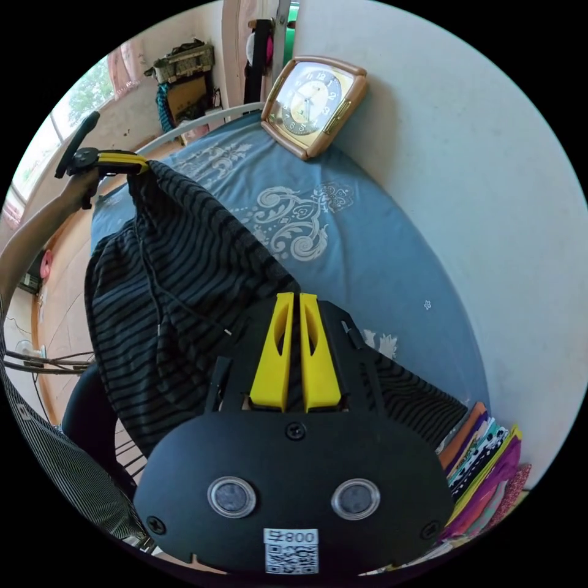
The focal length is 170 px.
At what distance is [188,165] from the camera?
409mm

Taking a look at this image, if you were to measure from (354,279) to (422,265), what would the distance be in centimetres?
21.3

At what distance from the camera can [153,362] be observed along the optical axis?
0.257 m

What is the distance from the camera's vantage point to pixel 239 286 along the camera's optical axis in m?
0.315

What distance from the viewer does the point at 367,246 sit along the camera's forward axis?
1.251 feet

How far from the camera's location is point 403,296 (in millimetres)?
360

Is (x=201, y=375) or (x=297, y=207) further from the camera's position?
(x=297, y=207)

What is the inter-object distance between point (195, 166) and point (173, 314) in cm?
49.1

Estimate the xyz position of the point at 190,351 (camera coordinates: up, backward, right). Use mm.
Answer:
(-96, -276, -197)

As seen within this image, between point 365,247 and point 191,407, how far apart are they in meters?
0.504

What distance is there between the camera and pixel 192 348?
277 mm

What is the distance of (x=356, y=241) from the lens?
0.383 meters

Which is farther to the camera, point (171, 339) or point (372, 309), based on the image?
point (372, 309)

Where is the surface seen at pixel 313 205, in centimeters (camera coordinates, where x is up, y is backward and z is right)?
(23.7, -39.8, 4.1)

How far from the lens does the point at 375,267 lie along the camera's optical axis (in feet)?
1.216

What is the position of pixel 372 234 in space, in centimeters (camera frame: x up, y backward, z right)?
(16.2, -39.0, 18.8)

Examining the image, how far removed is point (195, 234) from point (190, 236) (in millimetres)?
16

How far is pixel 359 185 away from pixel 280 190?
0.776 ft

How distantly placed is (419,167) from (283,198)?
367 mm

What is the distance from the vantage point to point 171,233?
0.331m
